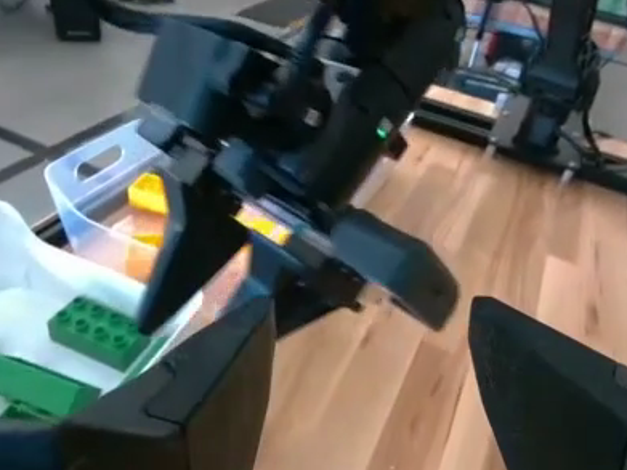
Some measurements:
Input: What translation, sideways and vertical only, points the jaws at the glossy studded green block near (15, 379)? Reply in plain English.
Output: Shift 21 centimeters left and 14 centimeters down.
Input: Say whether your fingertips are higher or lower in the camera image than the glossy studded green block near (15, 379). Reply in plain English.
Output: In the camera image, the fingertips appear higher than the glossy studded green block near (15, 379).
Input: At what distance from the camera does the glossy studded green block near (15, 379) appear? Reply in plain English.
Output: Close to 32 centimeters.
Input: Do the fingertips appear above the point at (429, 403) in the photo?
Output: Yes.
